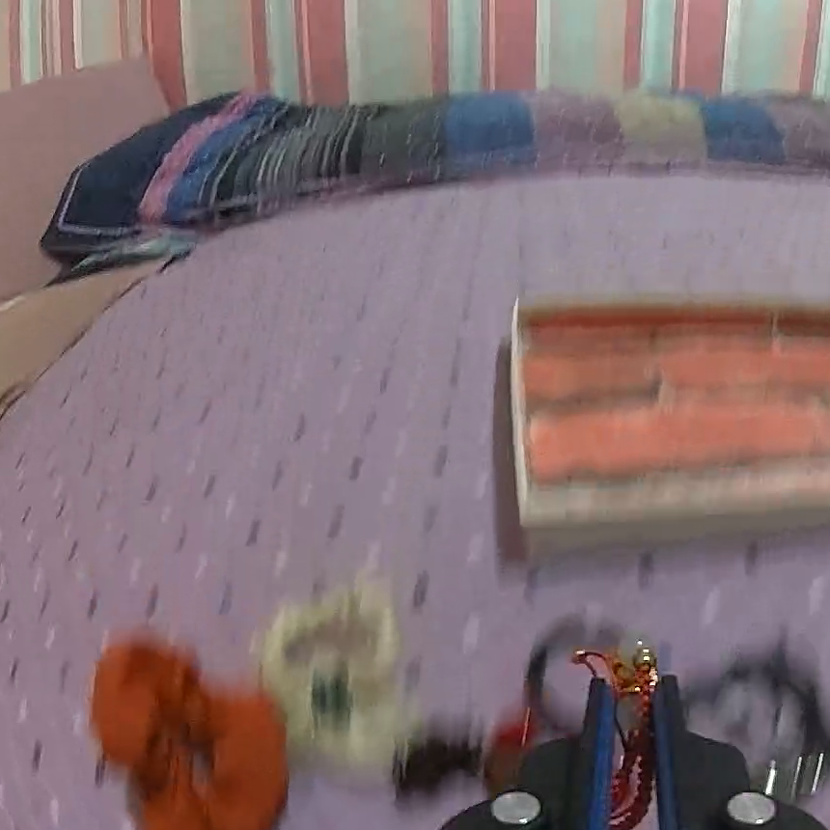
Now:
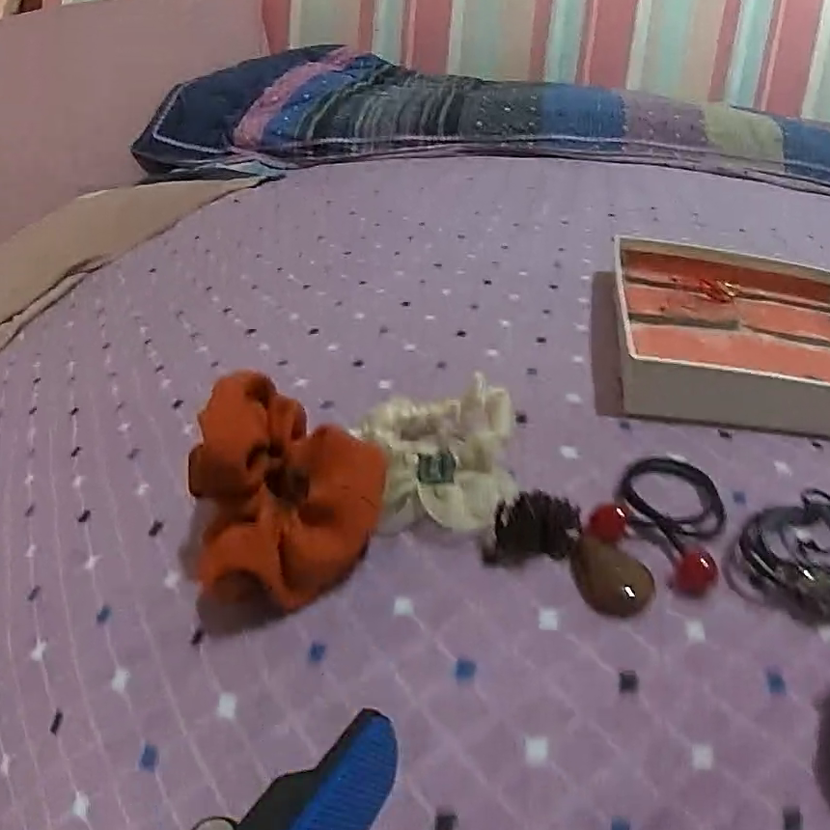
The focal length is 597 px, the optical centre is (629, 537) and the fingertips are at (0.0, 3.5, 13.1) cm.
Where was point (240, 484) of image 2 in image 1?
[147, 768]
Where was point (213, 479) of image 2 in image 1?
[123, 757]
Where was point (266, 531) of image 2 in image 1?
[183, 814]
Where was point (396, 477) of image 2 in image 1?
[293, 718]
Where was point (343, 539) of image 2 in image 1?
[255, 805]
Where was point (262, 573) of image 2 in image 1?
out of view
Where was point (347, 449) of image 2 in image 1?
[236, 717]
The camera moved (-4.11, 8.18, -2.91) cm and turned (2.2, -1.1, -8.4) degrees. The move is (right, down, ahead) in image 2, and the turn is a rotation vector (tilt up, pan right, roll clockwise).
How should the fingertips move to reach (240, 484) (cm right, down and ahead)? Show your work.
In image 1: (147, 768)
Lens distortion: too large to triangulate
Estimated depth ≈ 17.8 cm
Right of the camera ≈ -13.8 cm
Down from the camera ≈ -1.9 cm
From the fingertips = (right, down, depth) - fingertips = (-13.8, -1.9, 17.8) - (0.0, 3.5, 13.1) = (-13.8, -5.4, 4.7) cm
If I closed now, would that point be between the fingertips? no
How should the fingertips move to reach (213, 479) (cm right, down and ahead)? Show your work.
In image 1: (123, 757)
Lens distortion: too large to triangulate
Estimated depth ≈ 17.3 cm
Right of the camera ≈ -14.7 cm
Down from the camera ≈ -2.1 cm
From the fingertips = (right, down, depth) - fingertips = (-14.7, -2.1, 17.3) - (0.0, 3.5, 13.1) = (-14.7, -5.6, 4.2) cm
If I closed now, would that point be between the fingertips? no
